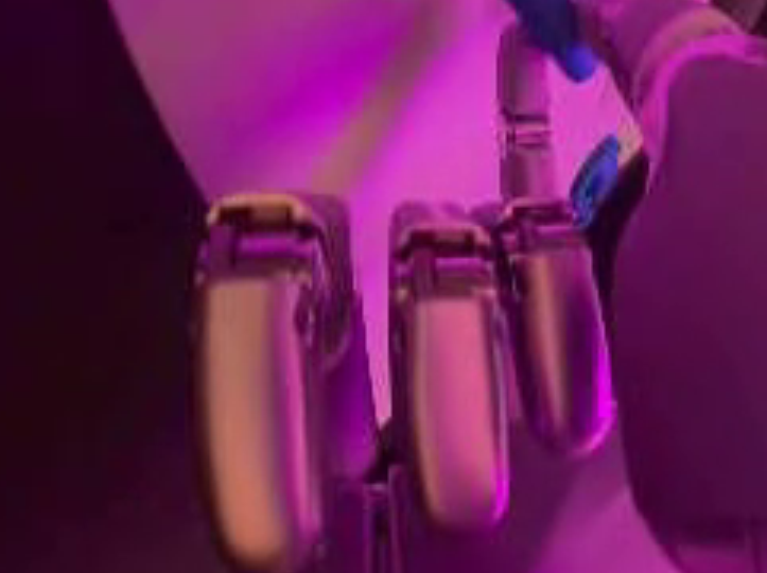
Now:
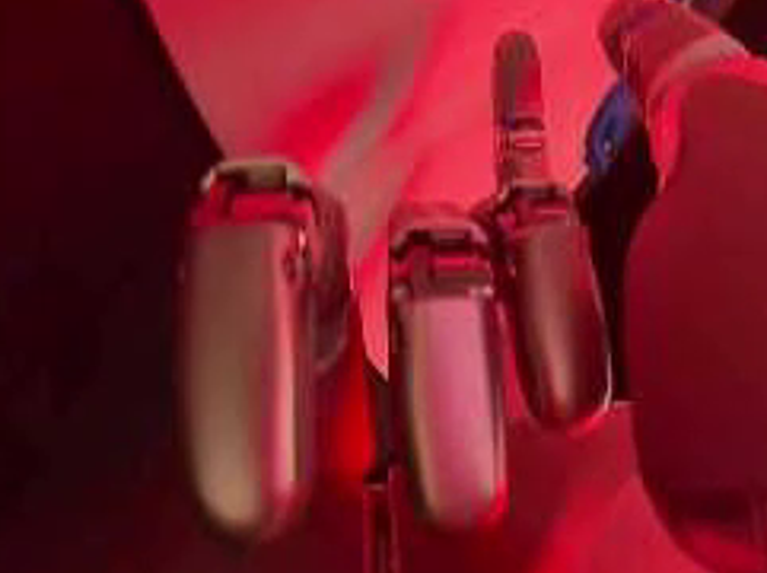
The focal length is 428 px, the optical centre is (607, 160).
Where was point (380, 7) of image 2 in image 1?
[372, 92]
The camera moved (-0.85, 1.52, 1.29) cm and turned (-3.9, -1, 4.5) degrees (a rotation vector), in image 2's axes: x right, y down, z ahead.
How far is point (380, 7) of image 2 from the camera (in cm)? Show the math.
In image 1: (372, 92)
Lens distortion: too large to triangulate
Depth by eye ≈ 10.9 cm
